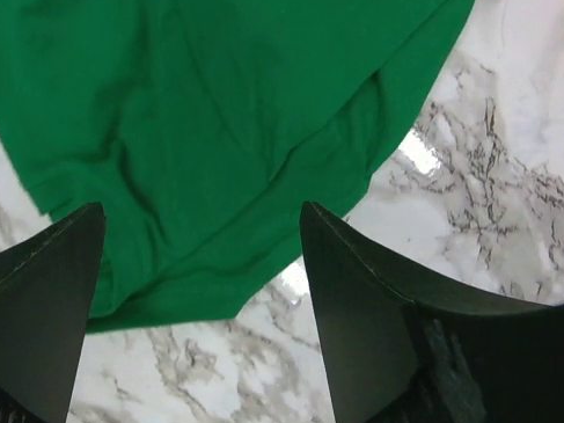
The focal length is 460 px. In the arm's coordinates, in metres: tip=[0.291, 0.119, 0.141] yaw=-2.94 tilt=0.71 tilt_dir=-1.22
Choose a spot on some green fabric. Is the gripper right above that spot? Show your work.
Green fabric: pixel (204, 53)
Spot straight below the gripper: (232, 156)
Error right in the picture ≈ -0.014 m
Error up in the picture ≈ 0.056 m
Picture right, in the arm's axes = (cos(yaw), sin(yaw)) = (cos(-2.94), sin(-2.94)) = (-0.980, -0.200)
Picture up, in the arm's axes = (-sin(yaw), cos(yaw)) = (0.200, -0.980)
Move = error right × picture right + error up × picture up = -0.014 × (-0.980, -0.200) + 0.056 × (0.200, -0.980) = (0.025, -0.052) m
New position = tip + move = (0.291, 0.119) + (0.025, -0.052) = (0.316, 0.067) m
Distance to move = √(0.025² + (-0.052)²) = 0.058 m
Lined up (within 0.02 m)? 0.058 ≥ 0.02, so no
